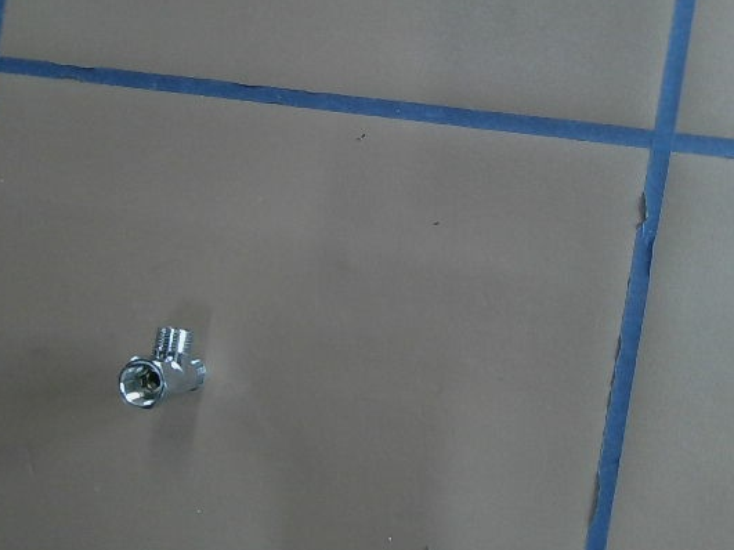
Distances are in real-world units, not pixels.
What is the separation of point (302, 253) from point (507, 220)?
11.7 cm

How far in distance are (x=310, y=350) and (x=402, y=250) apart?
0.253 ft

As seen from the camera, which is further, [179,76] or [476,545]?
[179,76]

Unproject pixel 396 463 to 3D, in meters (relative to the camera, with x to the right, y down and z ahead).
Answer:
(0.016, 0.105, 0.353)

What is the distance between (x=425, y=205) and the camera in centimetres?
35.8

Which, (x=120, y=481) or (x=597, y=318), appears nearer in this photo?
(x=597, y=318)

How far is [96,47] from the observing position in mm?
388

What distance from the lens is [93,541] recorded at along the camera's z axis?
372 mm

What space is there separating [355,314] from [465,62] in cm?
15.3

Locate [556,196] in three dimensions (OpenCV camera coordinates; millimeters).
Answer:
(103, -42, 349)

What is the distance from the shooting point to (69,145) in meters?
0.387

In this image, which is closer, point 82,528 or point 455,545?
point 455,545

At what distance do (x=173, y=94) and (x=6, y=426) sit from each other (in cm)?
22.5

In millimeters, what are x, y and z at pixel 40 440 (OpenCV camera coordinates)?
(-197, 100, 380)

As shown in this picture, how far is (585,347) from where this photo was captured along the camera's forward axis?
13.52 inches

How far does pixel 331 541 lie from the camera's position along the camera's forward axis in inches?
13.98

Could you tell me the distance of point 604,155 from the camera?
347 millimetres

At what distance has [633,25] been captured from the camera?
34.9 cm

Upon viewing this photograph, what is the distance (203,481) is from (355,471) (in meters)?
0.090

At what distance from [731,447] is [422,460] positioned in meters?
0.161

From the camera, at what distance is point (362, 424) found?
0.356 metres
